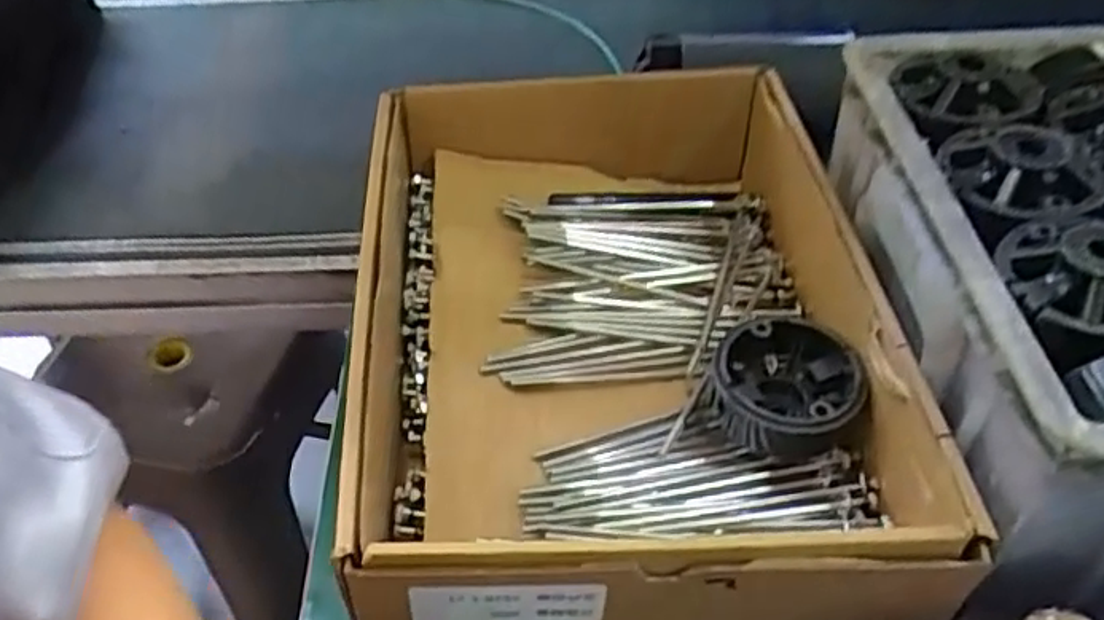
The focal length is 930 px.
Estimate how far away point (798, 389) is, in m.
0.458
